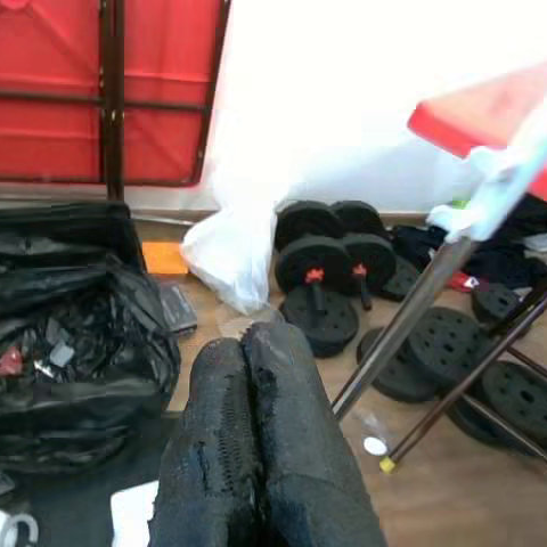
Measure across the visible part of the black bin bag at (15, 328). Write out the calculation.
Actual size ≈ 45.9 cm
Endpoints: (15, 211), (15, 470)
Size in the image = 470 − 211 = 259 px
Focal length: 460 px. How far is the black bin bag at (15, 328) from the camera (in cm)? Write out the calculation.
Distance = focal length × actual size ÷ size in the image = 460 × 45.9 ÷ 259 = 81.5 cm
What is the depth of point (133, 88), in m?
1.035
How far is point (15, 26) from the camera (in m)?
0.902
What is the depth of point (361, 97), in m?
1.258
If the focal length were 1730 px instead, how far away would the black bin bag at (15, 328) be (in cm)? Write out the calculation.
Distance = focal length × actual size ÷ size in the image = 1730 × 45.9 ÷ 259 = 306.6 cm
